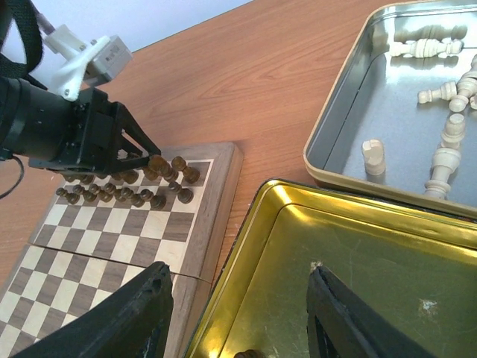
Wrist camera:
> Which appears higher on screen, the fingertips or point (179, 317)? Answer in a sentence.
The fingertips are higher in the image.
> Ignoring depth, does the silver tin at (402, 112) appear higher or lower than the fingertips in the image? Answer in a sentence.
In the image, the silver tin at (402, 112) appears higher than the fingertips.
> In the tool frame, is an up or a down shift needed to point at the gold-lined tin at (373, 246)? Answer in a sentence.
It's down.
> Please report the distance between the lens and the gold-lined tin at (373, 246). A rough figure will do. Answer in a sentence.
It's 22cm away.
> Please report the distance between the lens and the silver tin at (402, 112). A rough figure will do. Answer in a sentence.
It's 27cm away.
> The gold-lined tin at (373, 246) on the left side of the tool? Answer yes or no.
No.
